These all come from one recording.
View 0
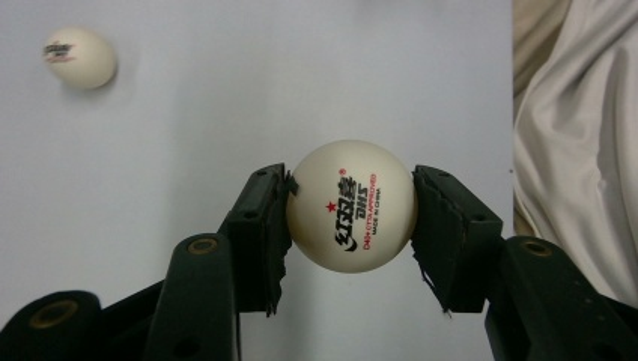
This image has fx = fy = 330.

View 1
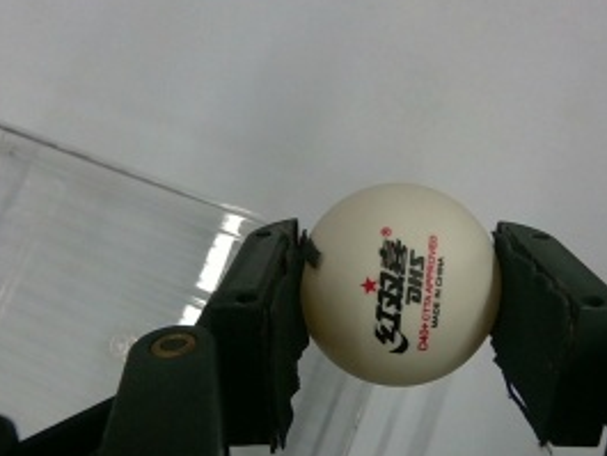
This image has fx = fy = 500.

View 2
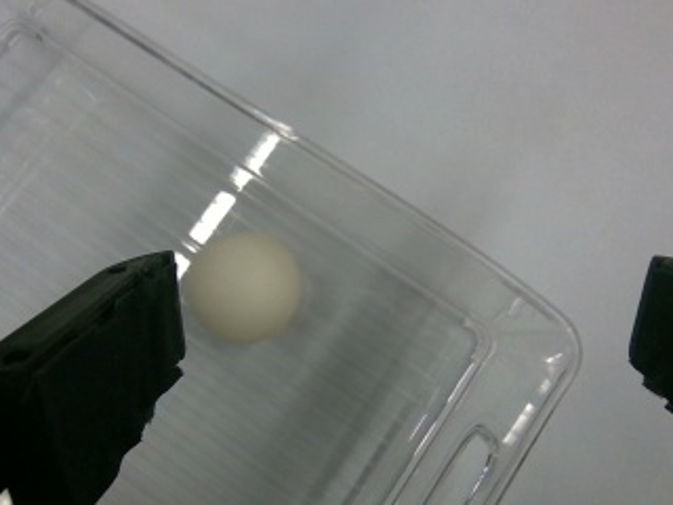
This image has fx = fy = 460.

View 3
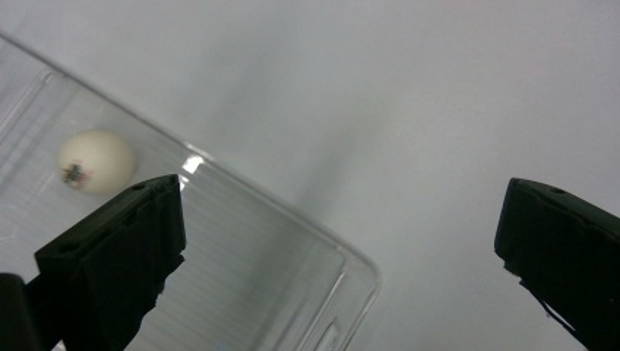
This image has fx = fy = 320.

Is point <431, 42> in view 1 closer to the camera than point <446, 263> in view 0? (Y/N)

N.

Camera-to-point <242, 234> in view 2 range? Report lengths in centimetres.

19.5 cm.

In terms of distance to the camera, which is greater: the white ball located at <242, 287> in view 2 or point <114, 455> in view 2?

The white ball located at <242, 287> in view 2.

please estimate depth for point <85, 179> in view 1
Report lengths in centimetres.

29.2 cm.

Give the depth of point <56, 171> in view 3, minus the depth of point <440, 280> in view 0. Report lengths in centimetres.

13.5 cm.

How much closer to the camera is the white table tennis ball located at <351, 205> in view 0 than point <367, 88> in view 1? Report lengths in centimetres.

19.6 cm.

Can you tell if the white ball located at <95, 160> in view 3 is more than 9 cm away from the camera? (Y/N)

Y.

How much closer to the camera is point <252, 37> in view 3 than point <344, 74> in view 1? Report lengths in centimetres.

5.1 cm.

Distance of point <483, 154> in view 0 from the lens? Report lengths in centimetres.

22.8 cm.

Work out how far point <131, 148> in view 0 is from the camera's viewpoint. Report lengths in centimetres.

23.6 cm.

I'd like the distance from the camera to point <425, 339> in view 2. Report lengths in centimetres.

18.7 cm.

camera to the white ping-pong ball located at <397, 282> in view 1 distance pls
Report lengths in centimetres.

7.9 cm.

